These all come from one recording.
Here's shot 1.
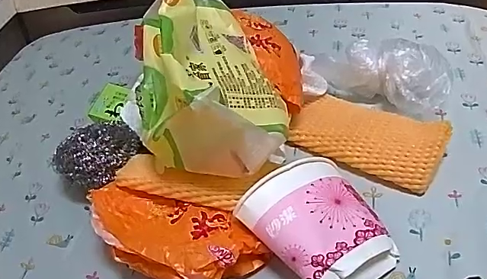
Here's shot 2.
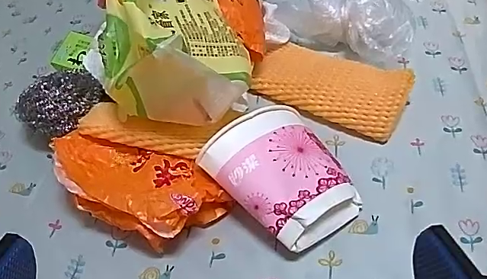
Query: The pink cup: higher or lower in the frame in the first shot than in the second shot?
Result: lower
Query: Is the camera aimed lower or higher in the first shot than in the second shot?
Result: higher
